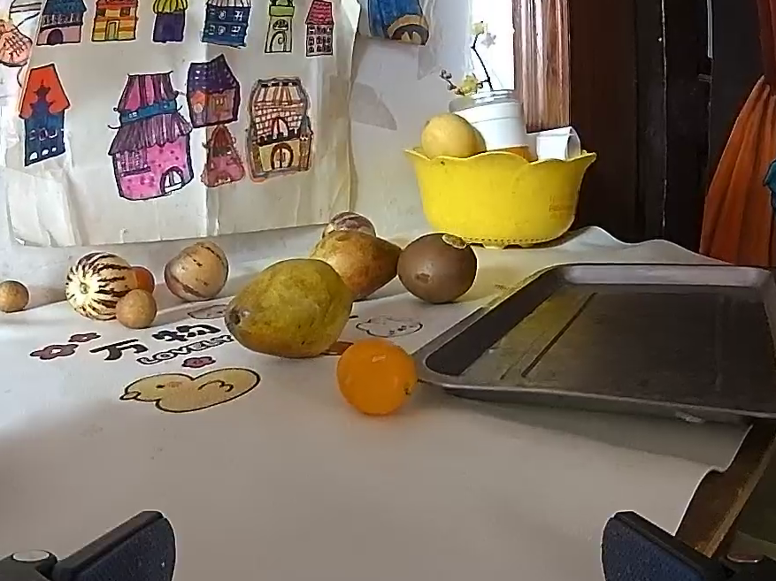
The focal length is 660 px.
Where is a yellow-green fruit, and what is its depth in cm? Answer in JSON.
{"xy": [294, 309], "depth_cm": 34.4}
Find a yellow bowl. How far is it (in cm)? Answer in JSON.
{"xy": [491, 197], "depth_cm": 63.9}
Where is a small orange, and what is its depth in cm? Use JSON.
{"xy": [372, 369], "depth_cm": 28.6}
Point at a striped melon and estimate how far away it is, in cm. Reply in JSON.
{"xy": [97, 281], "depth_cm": 42.6}
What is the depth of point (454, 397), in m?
0.308
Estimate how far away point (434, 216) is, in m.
0.699
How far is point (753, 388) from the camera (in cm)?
28.8
